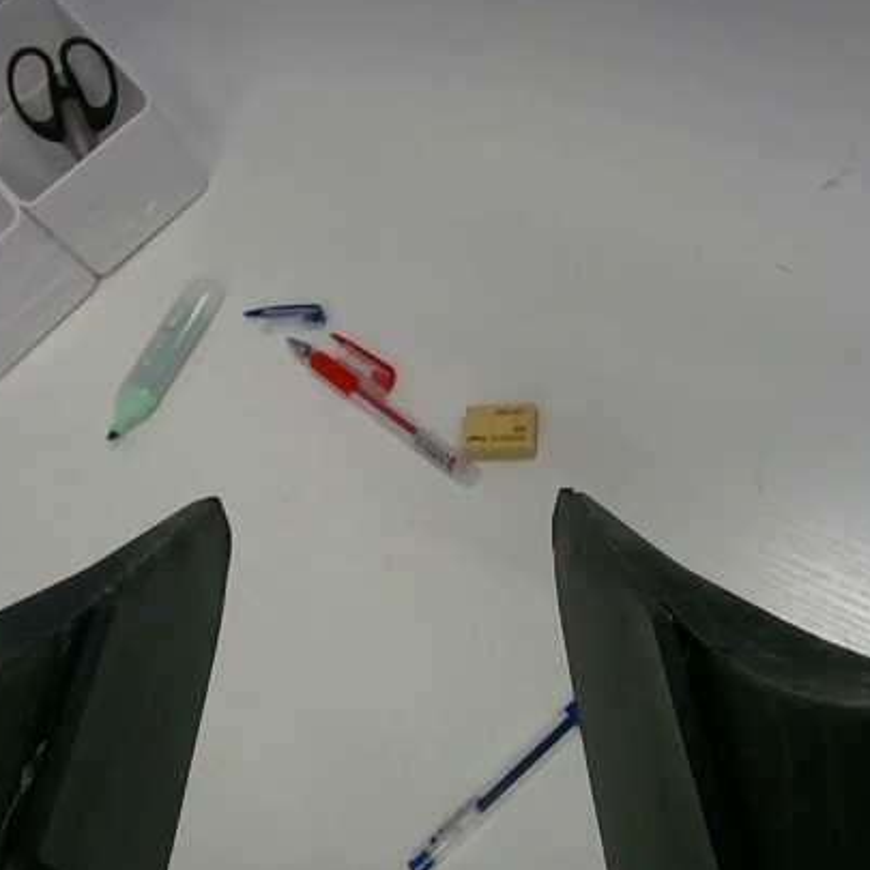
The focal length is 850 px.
Question: Pulling a string tight with the black-handled metal scissors as the anchor and the tan eraser as the far end, which way does it stretch in the image, left or right?
Answer: right

Question: Which would be the incorrect pick if the instruction was 'take the one on the right in this view', the tan eraser or the black-handled metal scissors?
Answer: the black-handled metal scissors

